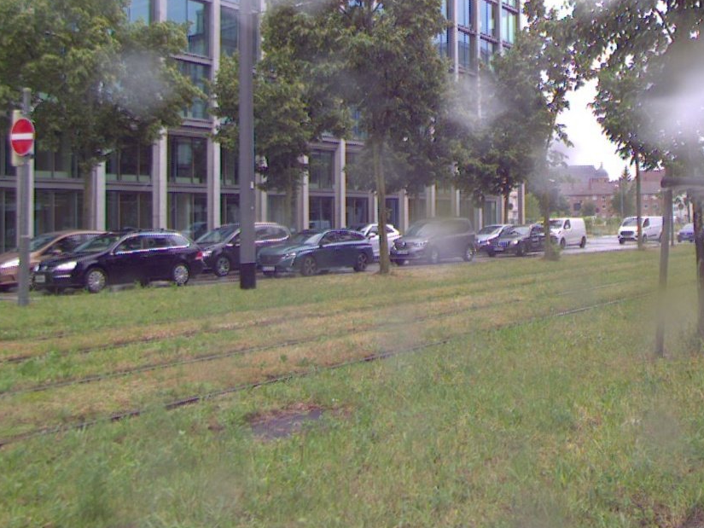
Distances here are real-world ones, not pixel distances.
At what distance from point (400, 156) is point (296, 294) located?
28785mm

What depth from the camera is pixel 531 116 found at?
28.9m

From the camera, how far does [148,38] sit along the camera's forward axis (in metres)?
30.8

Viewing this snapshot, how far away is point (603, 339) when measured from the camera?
28.5 feet

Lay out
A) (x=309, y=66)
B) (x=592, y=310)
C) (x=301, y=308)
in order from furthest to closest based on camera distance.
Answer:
(x=309, y=66) > (x=301, y=308) > (x=592, y=310)

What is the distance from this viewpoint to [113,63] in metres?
27.4

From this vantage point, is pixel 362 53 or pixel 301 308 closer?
pixel 301 308

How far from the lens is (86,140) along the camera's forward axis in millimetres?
29361

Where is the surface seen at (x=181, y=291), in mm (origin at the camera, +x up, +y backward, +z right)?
(-460, -15935, -3080)

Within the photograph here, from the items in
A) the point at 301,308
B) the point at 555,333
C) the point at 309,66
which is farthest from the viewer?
the point at 309,66

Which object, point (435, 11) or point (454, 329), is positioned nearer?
point (454, 329)

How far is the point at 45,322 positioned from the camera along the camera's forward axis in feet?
39.4

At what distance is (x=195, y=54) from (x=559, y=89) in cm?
2411

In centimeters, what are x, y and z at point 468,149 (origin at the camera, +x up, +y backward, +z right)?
(706, -5325, 747)

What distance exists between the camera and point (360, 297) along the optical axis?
47.9ft

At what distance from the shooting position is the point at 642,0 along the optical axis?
7933 mm

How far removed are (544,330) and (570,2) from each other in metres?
3.63

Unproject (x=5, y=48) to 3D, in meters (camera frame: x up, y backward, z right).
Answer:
(6.60, -27.54, -10.87)

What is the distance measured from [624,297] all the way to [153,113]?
21.8 m

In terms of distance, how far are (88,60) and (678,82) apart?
2204 centimetres

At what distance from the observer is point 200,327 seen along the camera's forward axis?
11.0 m

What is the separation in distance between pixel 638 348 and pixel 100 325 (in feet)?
23.2

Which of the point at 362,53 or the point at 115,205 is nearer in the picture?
the point at 362,53
